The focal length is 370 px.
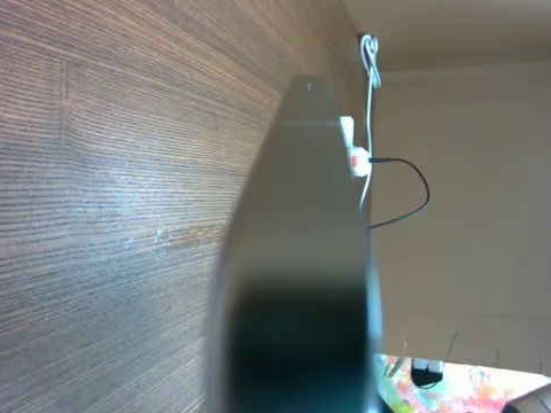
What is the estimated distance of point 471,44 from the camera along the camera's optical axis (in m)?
0.801

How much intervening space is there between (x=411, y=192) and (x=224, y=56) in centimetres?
77.4

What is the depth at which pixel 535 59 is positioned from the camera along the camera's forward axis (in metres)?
0.814

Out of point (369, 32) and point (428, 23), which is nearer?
point (428, 23)

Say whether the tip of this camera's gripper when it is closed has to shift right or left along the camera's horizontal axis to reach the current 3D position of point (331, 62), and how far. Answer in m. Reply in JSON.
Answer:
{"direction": "right", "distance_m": 0.085}

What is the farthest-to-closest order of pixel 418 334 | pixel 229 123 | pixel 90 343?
pixel 418 334 → pixel 229 123 → pixel 90 343

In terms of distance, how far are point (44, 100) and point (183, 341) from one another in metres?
0.183

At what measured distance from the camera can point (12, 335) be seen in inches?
6.80

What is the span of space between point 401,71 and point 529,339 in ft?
2.479

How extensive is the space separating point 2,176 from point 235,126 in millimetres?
198

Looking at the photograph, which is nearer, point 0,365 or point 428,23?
point 0,365

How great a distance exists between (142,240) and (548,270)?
37.88 inches

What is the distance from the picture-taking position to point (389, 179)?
993mm

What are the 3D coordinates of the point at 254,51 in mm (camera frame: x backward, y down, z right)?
(-366, -152, -20)

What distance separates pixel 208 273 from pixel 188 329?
0.148 feet

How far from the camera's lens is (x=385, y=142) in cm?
99.3

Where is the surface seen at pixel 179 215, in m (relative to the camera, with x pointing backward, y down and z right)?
(-0.274, 0.006, -0.068)

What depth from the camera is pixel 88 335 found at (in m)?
0.208

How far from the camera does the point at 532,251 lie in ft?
2.795

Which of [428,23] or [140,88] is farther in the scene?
[428,23]

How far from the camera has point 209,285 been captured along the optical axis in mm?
308

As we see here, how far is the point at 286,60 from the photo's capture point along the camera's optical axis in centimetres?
43.8

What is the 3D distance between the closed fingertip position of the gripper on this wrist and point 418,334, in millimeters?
1016

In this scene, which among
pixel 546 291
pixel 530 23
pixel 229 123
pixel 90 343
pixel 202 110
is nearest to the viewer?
pixel 90 343

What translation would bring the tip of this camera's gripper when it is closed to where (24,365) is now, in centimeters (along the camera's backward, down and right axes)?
(-8.3, 3.8, -12.1)

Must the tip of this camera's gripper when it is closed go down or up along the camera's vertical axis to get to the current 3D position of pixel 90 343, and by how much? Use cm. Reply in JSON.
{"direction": "down", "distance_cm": 4.0}

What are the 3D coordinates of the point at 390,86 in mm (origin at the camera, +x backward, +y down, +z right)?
(-975, -322, 310)
